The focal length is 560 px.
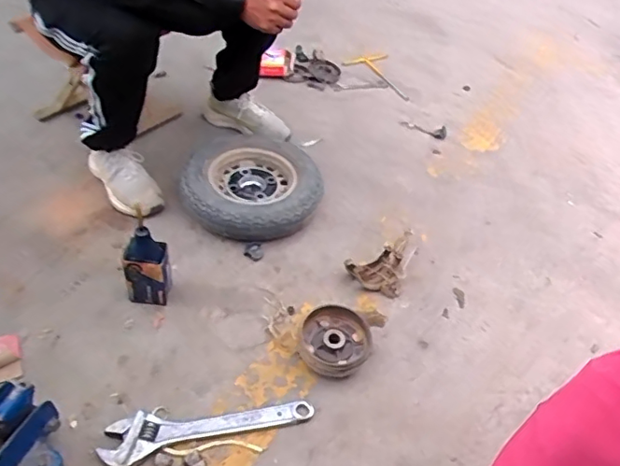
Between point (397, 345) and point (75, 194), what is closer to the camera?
point (397, 345)

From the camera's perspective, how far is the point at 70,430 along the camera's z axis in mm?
956

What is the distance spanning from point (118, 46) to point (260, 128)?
0.54 meters

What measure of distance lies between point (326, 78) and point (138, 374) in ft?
3.60

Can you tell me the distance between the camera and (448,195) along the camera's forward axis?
147.5 centimetres

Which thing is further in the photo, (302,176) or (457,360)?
(302,176)

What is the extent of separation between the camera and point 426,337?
114.5cm

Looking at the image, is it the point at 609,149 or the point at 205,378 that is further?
the point at 609,149

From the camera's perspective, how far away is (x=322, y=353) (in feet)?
3.45

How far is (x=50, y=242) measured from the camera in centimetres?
121.7

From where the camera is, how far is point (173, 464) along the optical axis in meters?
0.93

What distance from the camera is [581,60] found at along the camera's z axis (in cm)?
201.3

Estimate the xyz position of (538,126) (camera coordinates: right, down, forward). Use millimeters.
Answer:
(702, -327, 1728)

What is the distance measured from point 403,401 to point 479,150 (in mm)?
835

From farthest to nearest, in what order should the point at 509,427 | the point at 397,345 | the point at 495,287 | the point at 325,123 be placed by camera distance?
the point at 325,123 → the point at 495,287 → the point at 397,345 → the point at 509,427

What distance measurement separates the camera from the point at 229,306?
1.16 m

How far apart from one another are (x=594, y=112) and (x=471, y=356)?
1.13 m

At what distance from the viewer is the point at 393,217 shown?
4.490 feet

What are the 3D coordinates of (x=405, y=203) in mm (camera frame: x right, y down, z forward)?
(241, -75, 1419)

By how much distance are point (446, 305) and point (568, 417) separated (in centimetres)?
68.0

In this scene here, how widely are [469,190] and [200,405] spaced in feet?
2.94

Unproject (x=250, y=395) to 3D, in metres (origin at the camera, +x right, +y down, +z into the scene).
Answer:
(-0.108, 0.296, 1.035)

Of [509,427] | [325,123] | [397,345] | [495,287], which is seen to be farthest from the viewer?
[325,123]
